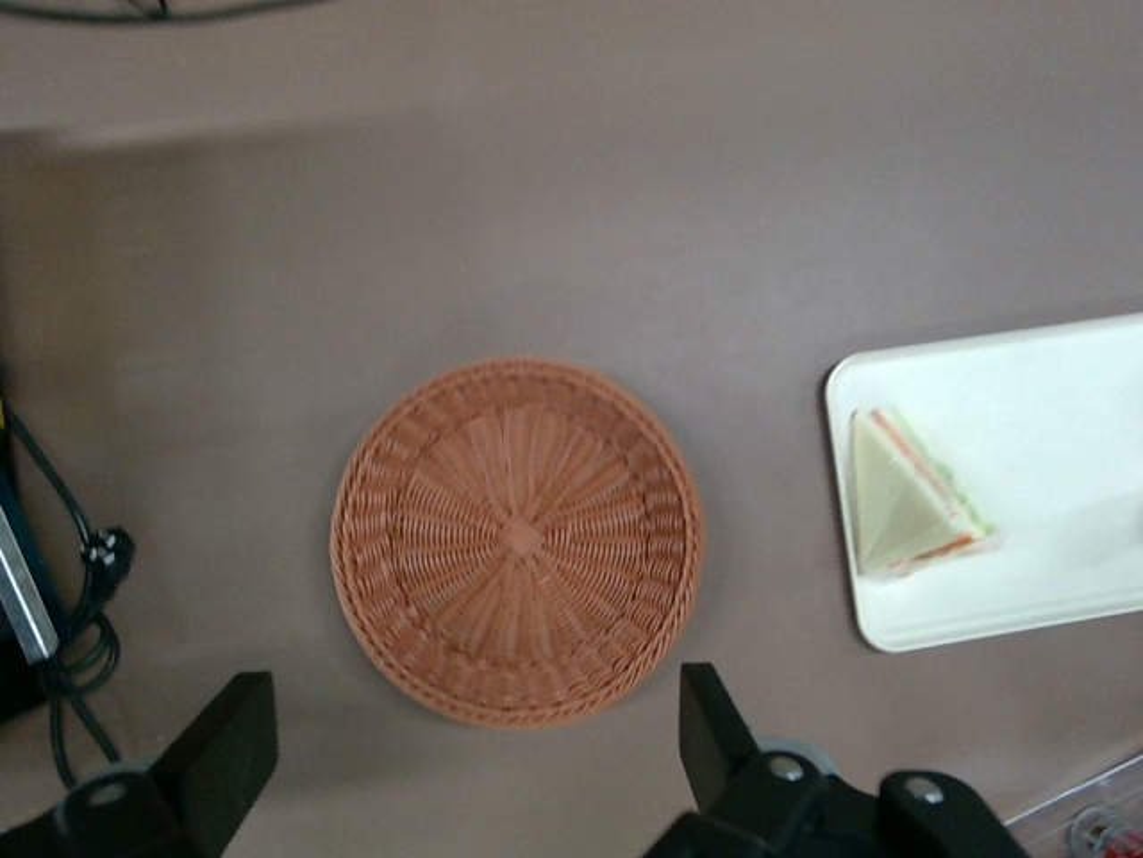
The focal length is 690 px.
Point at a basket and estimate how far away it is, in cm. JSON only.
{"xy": [518, 537], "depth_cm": 58.8}
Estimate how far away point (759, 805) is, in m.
0.096
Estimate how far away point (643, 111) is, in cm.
61.4
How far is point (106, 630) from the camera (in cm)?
57.6
